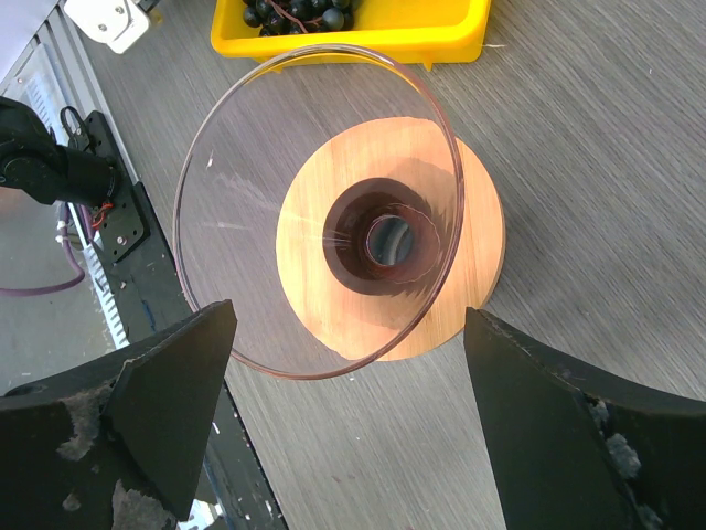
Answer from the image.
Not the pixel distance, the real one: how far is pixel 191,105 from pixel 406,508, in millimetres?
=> roughly 455 mm
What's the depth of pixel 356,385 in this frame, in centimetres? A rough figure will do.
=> roughly 37 cm
